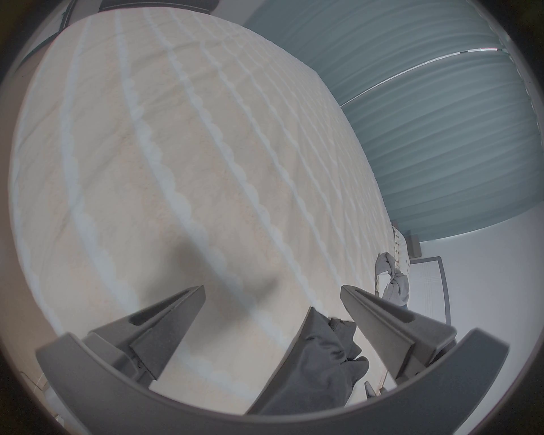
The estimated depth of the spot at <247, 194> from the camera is 16.7 cm.
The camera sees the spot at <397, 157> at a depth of 105.0 cm.
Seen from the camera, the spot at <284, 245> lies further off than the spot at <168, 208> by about 7.9 cm.
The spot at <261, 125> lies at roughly 21.1 cm from the camera.
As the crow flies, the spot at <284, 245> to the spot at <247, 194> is 7.9 cm.
